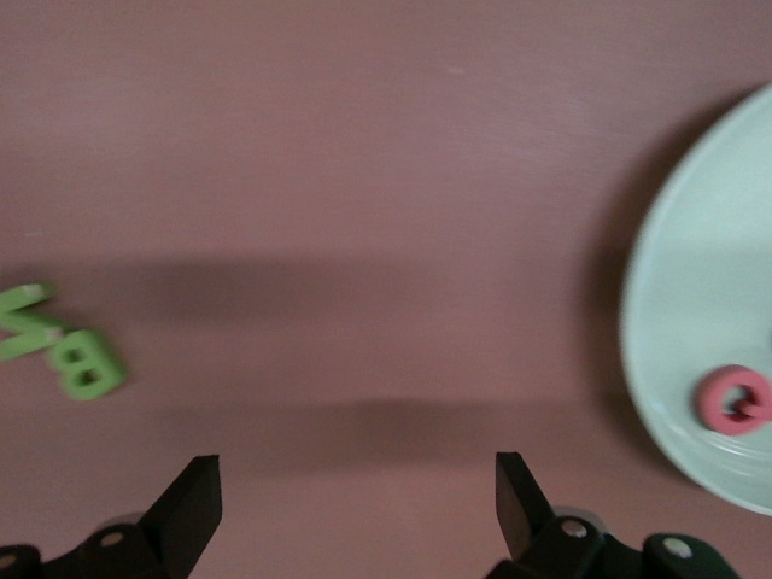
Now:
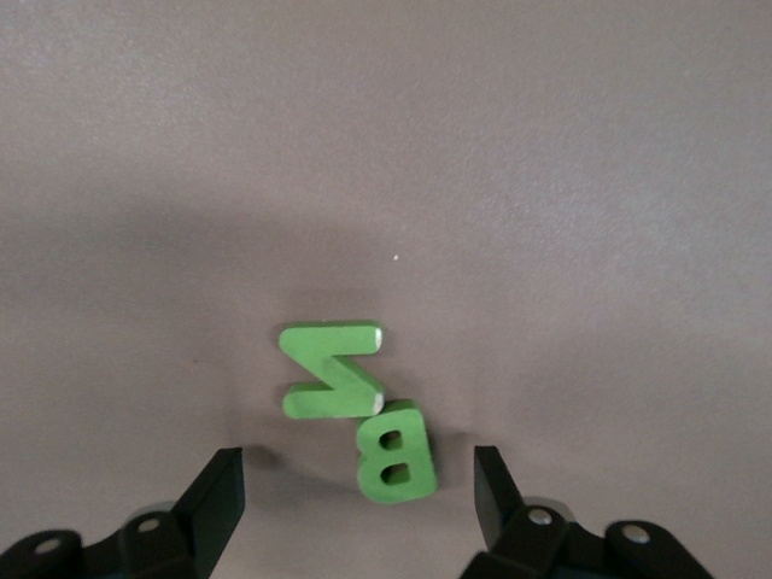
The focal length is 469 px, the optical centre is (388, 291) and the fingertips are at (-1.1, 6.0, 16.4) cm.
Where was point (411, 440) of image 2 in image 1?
[90, 352]
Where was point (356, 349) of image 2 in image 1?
[20, 303]
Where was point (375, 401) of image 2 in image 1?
[47, 333]
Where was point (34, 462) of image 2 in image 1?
out of view
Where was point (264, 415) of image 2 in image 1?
out of view
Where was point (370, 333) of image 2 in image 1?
[22, 290]
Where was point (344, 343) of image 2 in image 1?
[8, 302]
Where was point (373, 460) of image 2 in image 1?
[65, 372]
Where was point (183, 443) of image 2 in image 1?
out of view
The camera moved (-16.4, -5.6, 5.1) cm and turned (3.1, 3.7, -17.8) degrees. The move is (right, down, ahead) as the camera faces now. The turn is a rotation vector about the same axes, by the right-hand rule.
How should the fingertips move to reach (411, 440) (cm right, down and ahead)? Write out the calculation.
Match in image 1: (90, 352)
Lens distortion: small
Without the rotation = (90, 352) rotated by (-3.1, -3.7, 17.8) degrees = (36, 277)
Disparity in x = 36 - 411 = -375 px
Pixels from centre = 36 - 388 = -352 px
Depth = (focal length * move right - pixels from centre * move ahead) / disparity = (469 * (-16.4) - (-352) * 5.1) / (-375) = (-7691.6 - (-1795.2)) / (-375) = -5896.4 / (-375) = 15.7 cm
Right of the camera = (x - centre x) * depth / focal length = (411 - 388) * 15.7 / 469 = 0.8 cm
Down from the camera = (y - centre y) * depth / focal length = (440 - 291) * 15.7 / 469 = 5.0 cm
Offset = (right, down, depth) - fingertips = (0.8, 5.0, 15.7) - (-1.1, 6.0, 16.4) = (1.9, -1.0, -0.7) cm
Between the fingers? yes
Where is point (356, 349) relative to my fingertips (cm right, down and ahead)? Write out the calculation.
Match in image 1: (20, 303)
Lens distortion: small
Without the rotation = (20, 303) rotated by (-3.1, -3.7, 17.8) degrees = (-19, 206)
Disparity in x = -19 - 356 = -375 px
Pixels from centre = -19 - 388 = -407 px
Depth = (focal length * move right - pixels from centre * move ahead) / disparity = (469 * (-16.4) - (-407) * 5.1) / (-375) = (-7691.6 - (-2075.7)) / (-375) = -5615.9 / (-375) = 15.0 cm
Right of the camera = (x - centre x) * depth / focal length = (356 - 388) * 15.0 / 469 = -1.0 cm
Down from the camera = (y - centre y) * depth / focal length = (349 - 291) * 15.0 / 469 = 1.9 cm
Offset = (right, down, depth) - fingertips = (-1.0, 1.9, 15.0) - (-1.1, 6.0, 16.4) = (0.1, -4.1, -1.4) cm
Between the fingers? no
